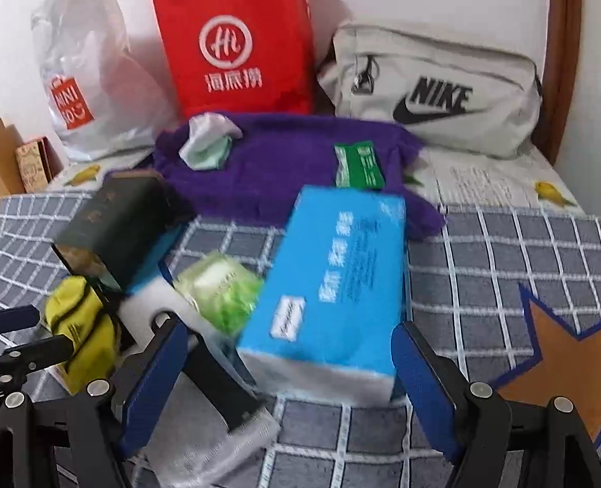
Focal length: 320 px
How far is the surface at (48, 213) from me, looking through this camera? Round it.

Its depth is about 37 cm.

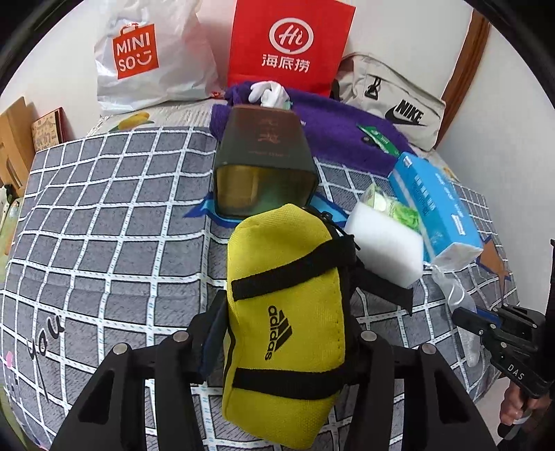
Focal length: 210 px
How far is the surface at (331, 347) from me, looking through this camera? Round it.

Its depth is about 7 cm.

